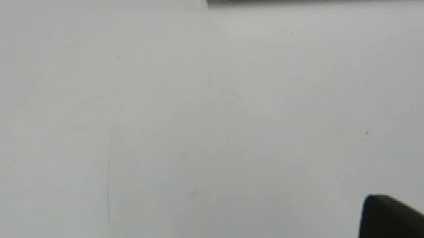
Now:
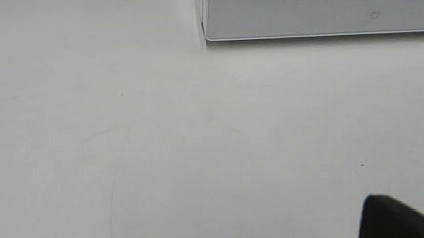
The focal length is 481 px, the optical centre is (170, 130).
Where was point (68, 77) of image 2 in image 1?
[61, 37]
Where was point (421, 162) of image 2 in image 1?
out of view
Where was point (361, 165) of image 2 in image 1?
[367, 133]
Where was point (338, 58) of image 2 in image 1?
[346, 17]
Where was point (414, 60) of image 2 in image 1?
out of view
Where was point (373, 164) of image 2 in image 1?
[379, 132]
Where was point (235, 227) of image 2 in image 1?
[235, 198]
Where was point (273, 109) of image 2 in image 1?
[276, 73]
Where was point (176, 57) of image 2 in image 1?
[175, 15]
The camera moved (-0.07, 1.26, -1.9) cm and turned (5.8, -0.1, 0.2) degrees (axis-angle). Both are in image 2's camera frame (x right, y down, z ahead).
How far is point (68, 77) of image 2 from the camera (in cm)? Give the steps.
Same point in image 1: (61, 37)
Lens distortion: small
With the camera's turn undone = (61, 37) rotated by (-5.8, 0.1, -0.2) degrees = (63, 87)
Parallax in y = 87 - 77 = 10 px
Pixels from centre = 87 - 130 = -43 px
Depth = (focal length * move down - pixels from centre * move ahead) / parallax = (481 * 1.26 - (-43) * (-1.9)) / 10 = (606.06 - 81.7) / 10 = 524.36 / 10 = 52.4 cm
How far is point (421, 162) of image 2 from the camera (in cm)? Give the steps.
Same point in image 1: out of view, so can't triangulate
Depth by eye ≈ 43.7 cm
